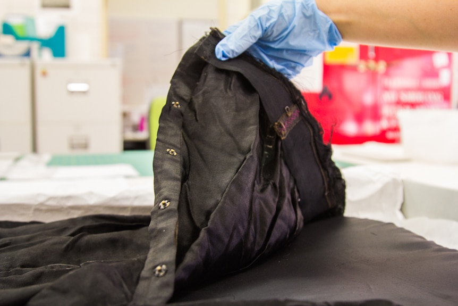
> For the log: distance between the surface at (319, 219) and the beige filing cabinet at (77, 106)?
1.84 m
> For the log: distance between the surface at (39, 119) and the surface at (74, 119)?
0.18 m
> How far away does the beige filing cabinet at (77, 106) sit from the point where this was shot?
3.21 m
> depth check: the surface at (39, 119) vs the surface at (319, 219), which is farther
the surface at (39, 119)
